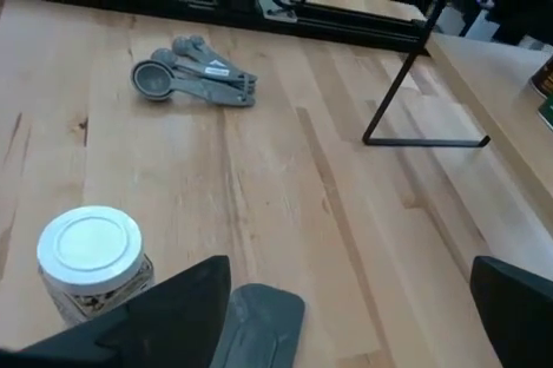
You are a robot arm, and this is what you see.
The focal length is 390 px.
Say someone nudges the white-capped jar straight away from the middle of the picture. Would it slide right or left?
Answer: left
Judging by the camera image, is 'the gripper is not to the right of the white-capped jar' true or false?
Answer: false
